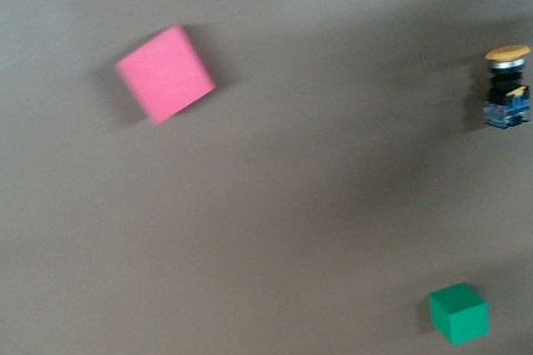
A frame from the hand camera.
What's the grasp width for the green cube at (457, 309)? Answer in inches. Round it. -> 3 inches
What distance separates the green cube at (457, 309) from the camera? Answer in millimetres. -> 575 millimetres
